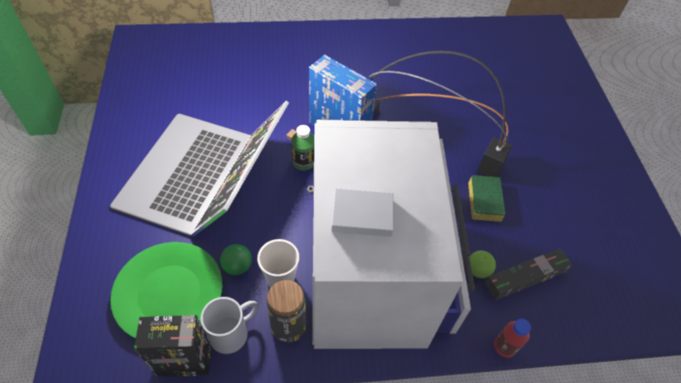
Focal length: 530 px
<question>camera to the ball located at (236, 259) distance pls
1) 1.80 metres
2) 1.13 metres
3) 2.87 metres</question>
<answer>2</answer>
<question>Checking: how far is the point at (172, 136) from my camera right now?
1) 1.38 metres
2) 2.86 metres
3) 4.12 metres
4) 1.99 metres</question>
<answer>1</answer>
<question>The sponge located at (486, 198) is how far from the camera?
1) 0.67 metres
2) 1.29 metres
3) 0.35 metres</question>
<answer>2</answer>
<question>Estimate how far the sponge located at (486, 198) lies from the box located at (363, 212) in the physical scene.
1) 0.77 metres
2) 0.51 metres</question>
<answer>2</answer>
<question>The point at (218, 310) is less than 0.7 metres from camera, true?
1) Yes
2) No</question>
<answer>2</answer>
<question>So how far away from us is the box located at (363, 212) in this picture?
1) 1.69 metres
2) 3.21 metres
3) 0.88 metres</question>
<answer>3</answer>
